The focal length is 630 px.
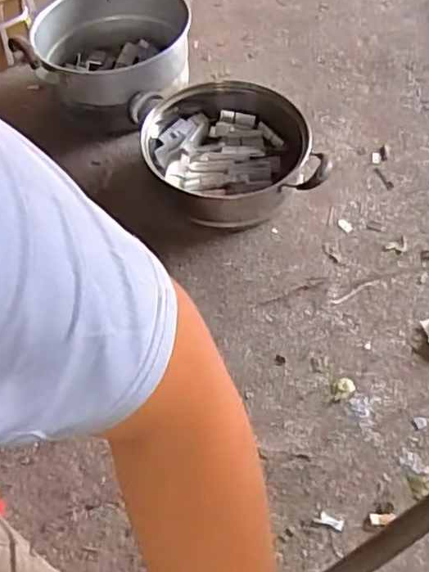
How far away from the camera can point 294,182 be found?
0.968 meters

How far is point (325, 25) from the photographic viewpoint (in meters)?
1.311

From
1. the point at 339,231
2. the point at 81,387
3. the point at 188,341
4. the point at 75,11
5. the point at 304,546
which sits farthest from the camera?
the point at 75,11

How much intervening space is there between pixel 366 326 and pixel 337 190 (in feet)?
0.820

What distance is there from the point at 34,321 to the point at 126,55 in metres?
1.135

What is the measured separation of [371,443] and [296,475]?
10.1cm

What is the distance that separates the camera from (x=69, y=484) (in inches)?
32.13

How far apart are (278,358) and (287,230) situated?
22.1 centimetres

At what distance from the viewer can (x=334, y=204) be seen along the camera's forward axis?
1.039m

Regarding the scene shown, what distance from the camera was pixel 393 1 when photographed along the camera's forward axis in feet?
4.498

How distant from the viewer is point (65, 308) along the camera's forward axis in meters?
0.255

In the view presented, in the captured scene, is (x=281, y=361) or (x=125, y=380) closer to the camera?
(x=125, y=380)

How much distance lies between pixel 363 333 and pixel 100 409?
664mm

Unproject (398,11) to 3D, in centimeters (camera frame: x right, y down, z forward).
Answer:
(40.4, -59.9, 133.3)

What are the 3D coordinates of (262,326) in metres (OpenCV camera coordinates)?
(0.066, 0.052, 0.924)

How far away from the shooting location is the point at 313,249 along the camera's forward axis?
0.997 m

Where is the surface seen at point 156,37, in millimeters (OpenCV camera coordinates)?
(-118, -511, 1231)

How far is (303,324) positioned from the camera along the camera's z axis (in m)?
0.924

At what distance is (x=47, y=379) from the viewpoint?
0.271 meters

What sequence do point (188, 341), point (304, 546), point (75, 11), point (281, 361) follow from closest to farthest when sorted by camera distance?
point (188, 341) < point (304, 546) < point (281, 361) < point (75, 11)

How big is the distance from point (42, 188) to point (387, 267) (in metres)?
0.799

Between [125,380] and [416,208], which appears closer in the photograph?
[125,380]

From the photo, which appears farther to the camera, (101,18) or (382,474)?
(101,18)
